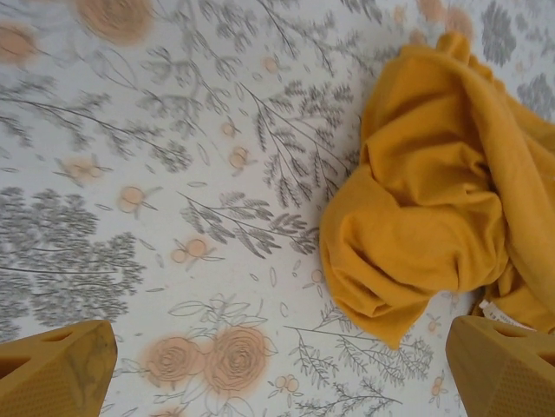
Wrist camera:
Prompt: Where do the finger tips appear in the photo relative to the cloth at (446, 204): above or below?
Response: Below

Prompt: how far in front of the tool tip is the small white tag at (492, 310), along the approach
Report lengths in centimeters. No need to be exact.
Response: Roughly 17 centimeters

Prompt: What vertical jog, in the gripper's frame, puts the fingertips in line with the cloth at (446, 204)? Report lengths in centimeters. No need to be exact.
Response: 2 centimeters down

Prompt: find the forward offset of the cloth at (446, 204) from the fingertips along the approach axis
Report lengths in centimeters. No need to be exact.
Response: Roughly 13 centimeters

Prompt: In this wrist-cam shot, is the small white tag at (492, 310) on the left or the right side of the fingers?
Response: Right

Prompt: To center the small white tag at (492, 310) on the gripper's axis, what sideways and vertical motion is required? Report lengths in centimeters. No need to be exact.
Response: 19 centimeters to the right and 14 centimeters down

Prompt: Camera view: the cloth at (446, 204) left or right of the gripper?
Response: Right

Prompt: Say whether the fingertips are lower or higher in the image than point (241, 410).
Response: Higher

